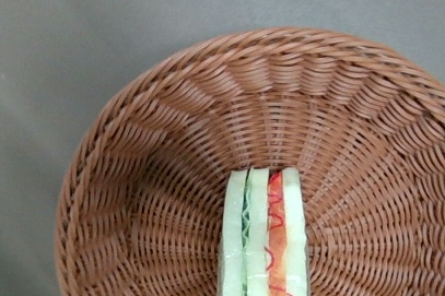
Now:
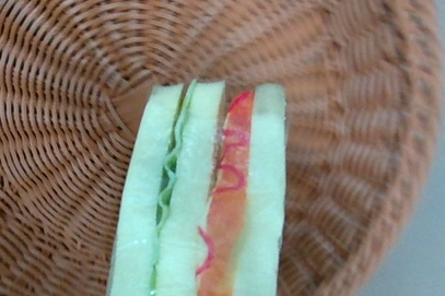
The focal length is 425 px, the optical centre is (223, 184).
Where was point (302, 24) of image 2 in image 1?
[397, 185]
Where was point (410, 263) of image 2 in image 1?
out of view
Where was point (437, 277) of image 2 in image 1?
out of view
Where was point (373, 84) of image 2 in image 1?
out of view
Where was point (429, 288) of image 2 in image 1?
out of view
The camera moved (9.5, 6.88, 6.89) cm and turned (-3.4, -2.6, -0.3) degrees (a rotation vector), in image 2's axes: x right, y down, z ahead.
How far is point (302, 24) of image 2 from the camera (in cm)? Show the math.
Match in image 1: (397, 185)
Lens distortion: small
With the camera's turn undone = (397, 185) rotated by (3.4, 2.6, 0.3) degrees = (420, 160)
Disparity in y = 160 - 24 = 136 px
Pixels from centre = 160 - 184 = -24 px
Depth = (focal length × move down - pixels from centre × move ahead) / disparity = (425 × 6.88 - (-24) × 6.89) / 136 = (2924 - (-165.36)) / 136 = 3089.36 / 136 = 22.7 cm
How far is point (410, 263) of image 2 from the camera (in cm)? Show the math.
Match in image 1: out of view, so can't triangulate
Estimated depth ≈ 27.6 cm
